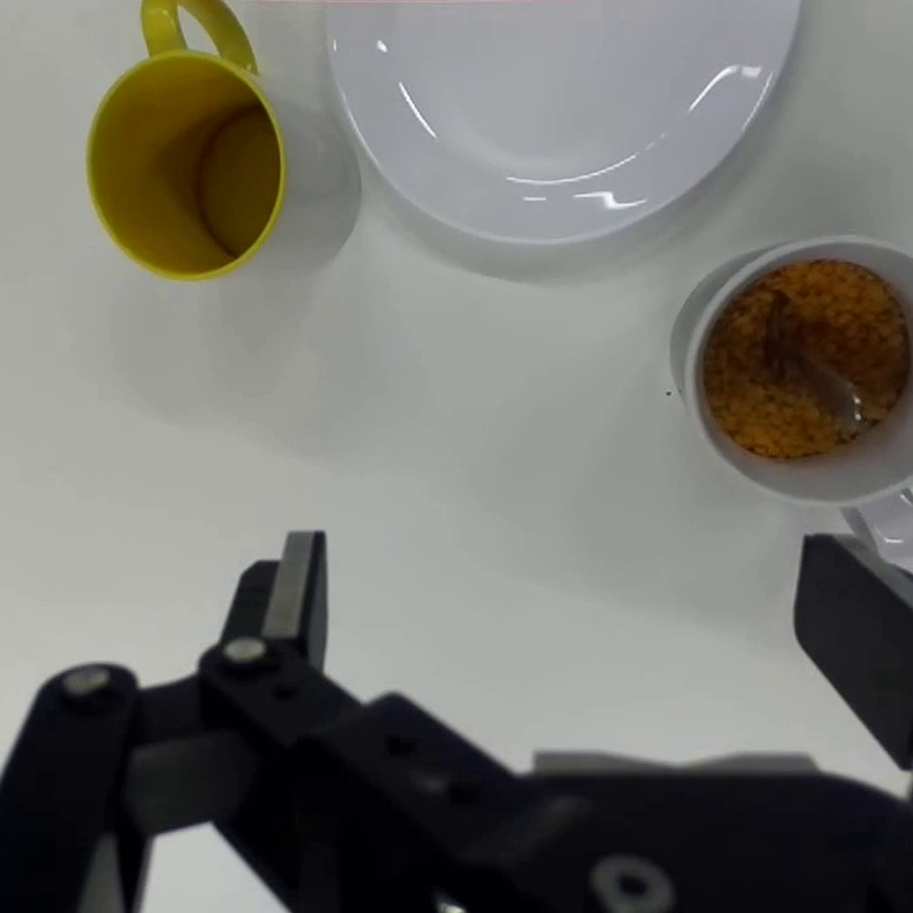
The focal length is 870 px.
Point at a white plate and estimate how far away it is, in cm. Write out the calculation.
Location: (549, 112)
Edges: (349, 122), (750, 122)
Size in the image = 750 - 349 = 401 px
True size ~ 16.9 cm
Depth = focal length * true size / size in the image = 870 * 16.9 / 401 = 36.7 cm
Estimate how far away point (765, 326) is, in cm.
34.4
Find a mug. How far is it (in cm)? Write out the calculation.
Location: (860, 477)
Edges: (768, 492), (903, 251)
Size in the image = sqrt((903 - 768)**2 + (492 - 251)**2) = 276 px
True size ~ 9.4 cm
Depth = focal length * true size / size in the image = 870 * 9.4 / 276 = 29.6 cm
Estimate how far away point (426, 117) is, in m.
0.380
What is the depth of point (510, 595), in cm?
42.1
